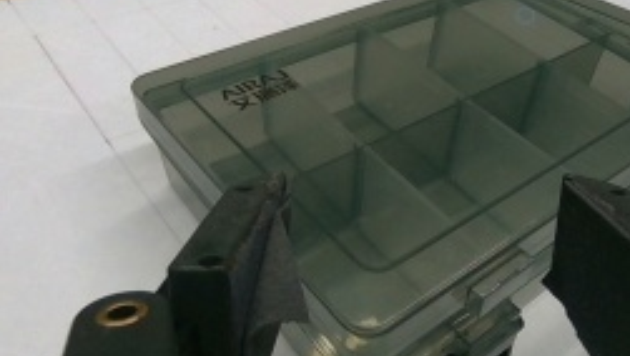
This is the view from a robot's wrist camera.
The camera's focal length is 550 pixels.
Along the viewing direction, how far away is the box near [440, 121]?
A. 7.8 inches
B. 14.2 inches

A

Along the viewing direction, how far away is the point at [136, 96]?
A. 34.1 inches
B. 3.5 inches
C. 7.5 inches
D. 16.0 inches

C

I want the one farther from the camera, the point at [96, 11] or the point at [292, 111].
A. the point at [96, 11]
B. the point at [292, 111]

A

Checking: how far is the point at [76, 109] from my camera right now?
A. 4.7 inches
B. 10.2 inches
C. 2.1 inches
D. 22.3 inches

B

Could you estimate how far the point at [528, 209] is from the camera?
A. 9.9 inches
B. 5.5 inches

B

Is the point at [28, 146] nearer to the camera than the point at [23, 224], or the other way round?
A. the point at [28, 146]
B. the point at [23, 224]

B

